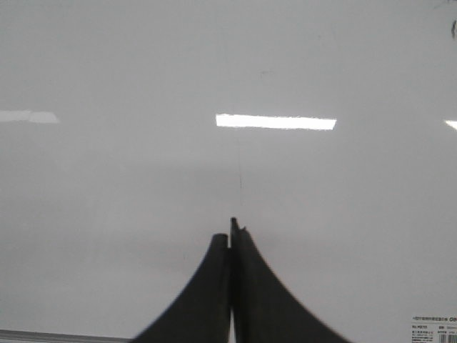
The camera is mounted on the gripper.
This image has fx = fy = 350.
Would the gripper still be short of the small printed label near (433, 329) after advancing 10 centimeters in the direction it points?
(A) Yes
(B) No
A
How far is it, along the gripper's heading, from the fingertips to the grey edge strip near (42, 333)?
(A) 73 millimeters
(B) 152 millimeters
B
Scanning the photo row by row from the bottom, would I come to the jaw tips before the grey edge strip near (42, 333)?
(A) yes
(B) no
B
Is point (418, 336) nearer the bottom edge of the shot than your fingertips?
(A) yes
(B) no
A
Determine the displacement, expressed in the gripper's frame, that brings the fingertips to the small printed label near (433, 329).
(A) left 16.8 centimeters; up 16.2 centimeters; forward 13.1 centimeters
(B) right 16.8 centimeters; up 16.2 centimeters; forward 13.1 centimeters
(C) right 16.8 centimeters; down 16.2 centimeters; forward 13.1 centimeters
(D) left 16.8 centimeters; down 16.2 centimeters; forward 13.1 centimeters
C
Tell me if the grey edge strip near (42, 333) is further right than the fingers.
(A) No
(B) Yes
A
